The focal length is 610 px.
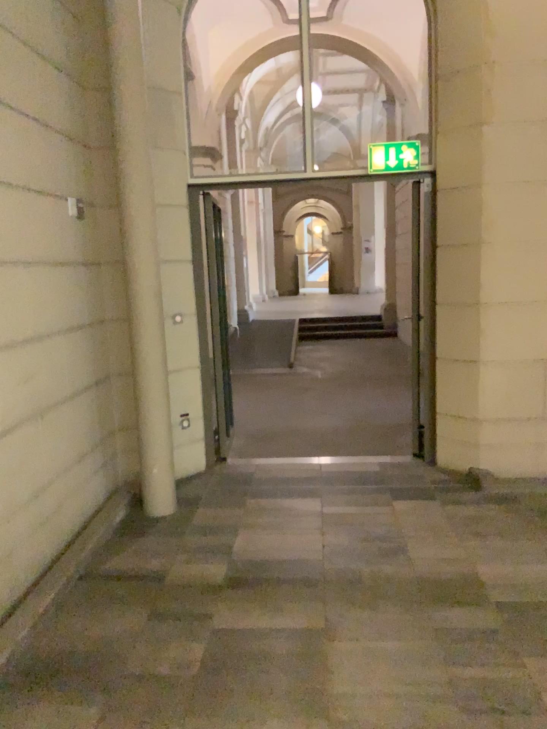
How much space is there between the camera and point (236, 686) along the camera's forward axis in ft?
7.43

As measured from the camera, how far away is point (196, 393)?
181 inches

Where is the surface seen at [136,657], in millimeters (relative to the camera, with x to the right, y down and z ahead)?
(-547, 1216, 2459)

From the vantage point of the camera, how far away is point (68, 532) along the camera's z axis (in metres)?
3.48

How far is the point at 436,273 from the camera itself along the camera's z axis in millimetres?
4348

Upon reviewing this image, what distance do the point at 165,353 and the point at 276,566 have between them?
152cm

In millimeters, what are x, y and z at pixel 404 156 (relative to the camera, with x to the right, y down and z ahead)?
(962, -1454, 4434)

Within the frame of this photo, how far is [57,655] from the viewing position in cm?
249

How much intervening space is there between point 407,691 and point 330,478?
7.26 ft

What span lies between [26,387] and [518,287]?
124 inches

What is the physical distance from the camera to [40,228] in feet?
10.7

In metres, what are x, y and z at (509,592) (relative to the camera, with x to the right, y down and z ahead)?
(1.10, 1.09, 2.81)

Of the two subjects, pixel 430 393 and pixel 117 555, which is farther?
pixel 430 393

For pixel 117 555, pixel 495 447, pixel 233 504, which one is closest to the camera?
pixel 117 555

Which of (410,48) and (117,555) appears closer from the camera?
(117,555)

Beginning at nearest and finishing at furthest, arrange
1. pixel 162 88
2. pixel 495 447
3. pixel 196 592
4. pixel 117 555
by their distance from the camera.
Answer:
pixel 196 592 → pixel 117 555 → pixel 162 88 → pixel 495 447

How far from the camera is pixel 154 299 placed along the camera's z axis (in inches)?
146

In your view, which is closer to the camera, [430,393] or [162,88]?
[162,88]

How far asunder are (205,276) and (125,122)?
4.44 feet

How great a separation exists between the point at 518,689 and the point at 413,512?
1565 millimetres

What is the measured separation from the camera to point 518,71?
3936 mm

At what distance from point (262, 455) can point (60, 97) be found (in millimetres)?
2937

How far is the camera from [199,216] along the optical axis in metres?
4.57
